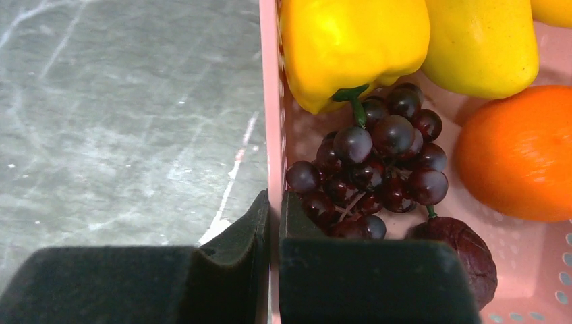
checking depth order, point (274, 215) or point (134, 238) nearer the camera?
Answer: point (274, 215)
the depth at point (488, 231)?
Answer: 0.207 m
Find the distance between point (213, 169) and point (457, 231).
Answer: 0.165 m
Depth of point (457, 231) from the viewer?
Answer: 0.178 m
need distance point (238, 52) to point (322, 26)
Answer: 0.086 m
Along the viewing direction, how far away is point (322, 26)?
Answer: 0.121 m
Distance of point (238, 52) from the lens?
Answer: 0.192 m
